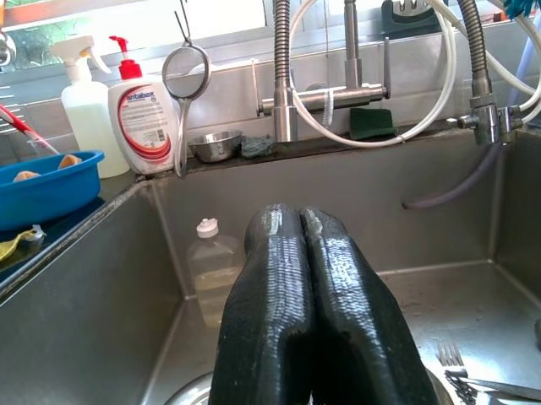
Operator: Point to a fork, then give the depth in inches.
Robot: (452, 361), 15.9 inches
